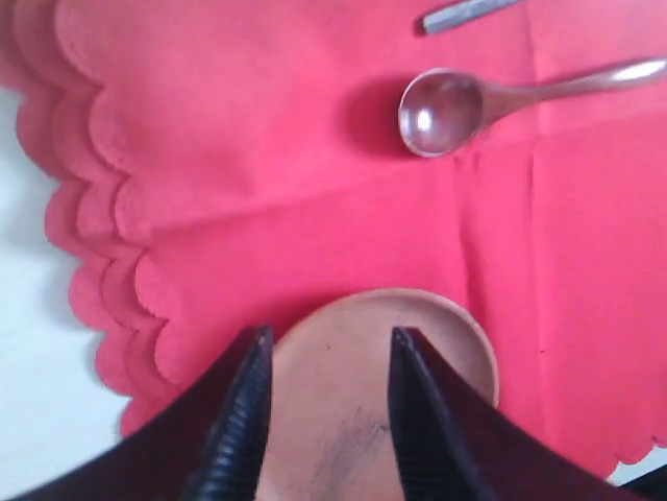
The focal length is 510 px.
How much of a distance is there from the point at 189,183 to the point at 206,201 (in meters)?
0.011

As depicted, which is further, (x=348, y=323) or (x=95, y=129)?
(x=348, y=323)

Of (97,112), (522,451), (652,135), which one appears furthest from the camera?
(652,135)

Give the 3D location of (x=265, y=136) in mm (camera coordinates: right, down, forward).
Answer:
(-29, -40, 227)

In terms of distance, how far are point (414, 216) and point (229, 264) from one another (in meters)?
0.098

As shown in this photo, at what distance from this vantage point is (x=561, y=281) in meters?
0.311

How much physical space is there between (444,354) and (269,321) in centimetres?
10.7

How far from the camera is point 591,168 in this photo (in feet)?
0.976

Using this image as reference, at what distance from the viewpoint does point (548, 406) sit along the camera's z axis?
33.2 cm

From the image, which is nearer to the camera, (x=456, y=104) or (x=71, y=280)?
(x=71, y=280)

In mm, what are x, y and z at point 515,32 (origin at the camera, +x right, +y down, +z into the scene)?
(93, -99, 263)

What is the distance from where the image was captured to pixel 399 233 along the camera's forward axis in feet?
0.879

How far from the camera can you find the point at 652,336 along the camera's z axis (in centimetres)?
34.6

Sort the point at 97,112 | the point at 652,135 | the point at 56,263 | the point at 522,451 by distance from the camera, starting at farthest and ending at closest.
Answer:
the point at 652,135, the point at 56,263, the point at 97,112, the point at 522,451

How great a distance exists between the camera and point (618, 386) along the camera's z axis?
0.348m

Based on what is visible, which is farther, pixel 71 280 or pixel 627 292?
pixel 627 292

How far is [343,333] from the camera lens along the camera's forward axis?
26.2 centimetres

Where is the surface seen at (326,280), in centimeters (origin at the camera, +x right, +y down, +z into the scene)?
(-0.2, 2.7, 25.9)

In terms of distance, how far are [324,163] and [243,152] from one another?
0.041m

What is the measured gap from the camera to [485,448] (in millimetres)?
72

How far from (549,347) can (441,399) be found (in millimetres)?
265

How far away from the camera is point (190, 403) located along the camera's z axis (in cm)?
8.2

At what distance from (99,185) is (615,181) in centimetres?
27.8
